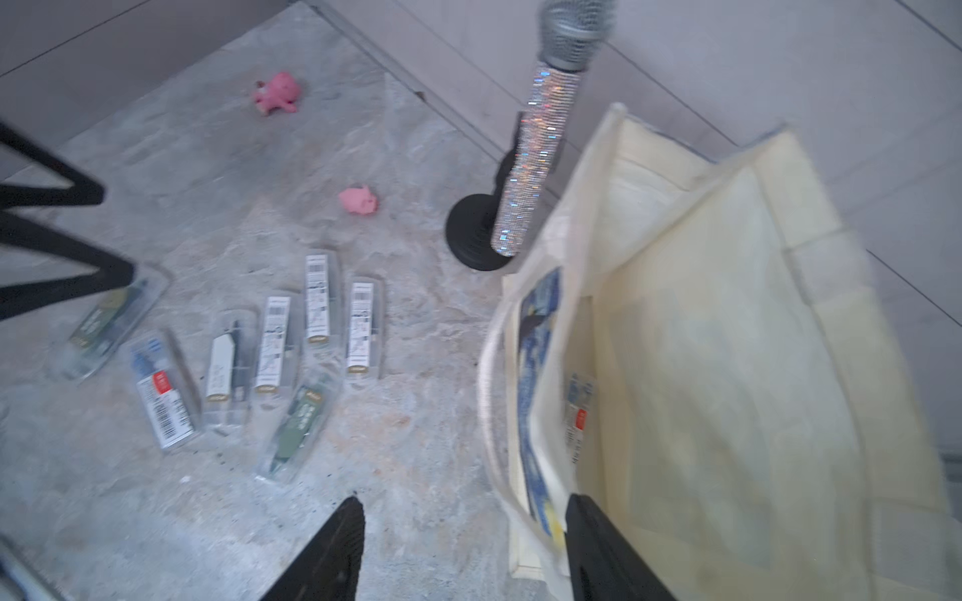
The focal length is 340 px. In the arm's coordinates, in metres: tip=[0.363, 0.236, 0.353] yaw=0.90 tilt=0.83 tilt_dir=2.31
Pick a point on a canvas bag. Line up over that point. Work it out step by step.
Canvas bag: pixel (729, 321)
Going straight down, the gripper lands at: (419, 466)
Error right in the image ≈ 0.241 m
Error up in the image ≈ 0.111 m
Image right, in the arm's axes = (cos(yaw), sin(yaw)) = (cos(0.90), sin(0.90)) = (0.622, 0.783)
Image up, in the arm's axes = (-sin(yaw), cos(yaw)) = (-0.783, 0.622)
Move = error right × image right + error up × image up = 0.241 × (0.622, 0.783) + 0.111 × (-0.783, 0.622) = (0.063, 0.258) m
Goal = tip + move = (0.363, 0.236) + (0.063, 0.258) = (0.426, 0.494) m
Length of the move = √(0.063² + 0.258²) = 0.266 m
Lined up to begin with (within 0.02 m)? 0.266 ≥ 0.02, so no
